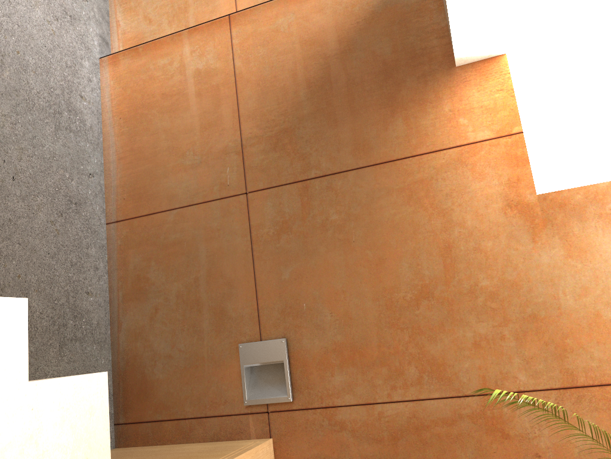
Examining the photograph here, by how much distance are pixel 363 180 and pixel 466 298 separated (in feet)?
2.12

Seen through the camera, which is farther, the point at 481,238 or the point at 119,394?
the point at 119,394

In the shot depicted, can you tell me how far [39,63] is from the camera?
8.05ft

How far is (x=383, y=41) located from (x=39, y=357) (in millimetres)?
1975

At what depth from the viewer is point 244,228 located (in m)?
2.43

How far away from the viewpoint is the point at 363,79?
2347mm

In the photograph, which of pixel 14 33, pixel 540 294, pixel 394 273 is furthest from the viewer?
pixel 14 33

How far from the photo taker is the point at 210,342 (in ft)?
7.84

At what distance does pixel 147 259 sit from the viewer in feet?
8.45

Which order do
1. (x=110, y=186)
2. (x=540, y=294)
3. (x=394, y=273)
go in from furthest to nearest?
(x=110, y=186)
(x=394, y=273)
(x=540, y=294)

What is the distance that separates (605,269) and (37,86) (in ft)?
8.18

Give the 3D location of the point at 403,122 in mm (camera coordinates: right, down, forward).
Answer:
(418, -454, 2253)

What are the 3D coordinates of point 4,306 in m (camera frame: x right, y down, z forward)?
(-0.63, 0.16, 1.11)

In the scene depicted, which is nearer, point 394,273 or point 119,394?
point 394,273

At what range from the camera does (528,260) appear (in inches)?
78.9

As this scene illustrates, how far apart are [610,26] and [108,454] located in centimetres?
227

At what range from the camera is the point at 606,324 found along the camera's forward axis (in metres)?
1.89

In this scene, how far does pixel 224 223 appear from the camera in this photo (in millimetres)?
2465

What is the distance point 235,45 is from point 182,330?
4.59 ft

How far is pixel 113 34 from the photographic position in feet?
9.88

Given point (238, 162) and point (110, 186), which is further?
point (110, 186)

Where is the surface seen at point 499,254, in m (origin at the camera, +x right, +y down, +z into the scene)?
(0.75, 0.10, 2.04)

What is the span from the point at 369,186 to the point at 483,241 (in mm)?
517
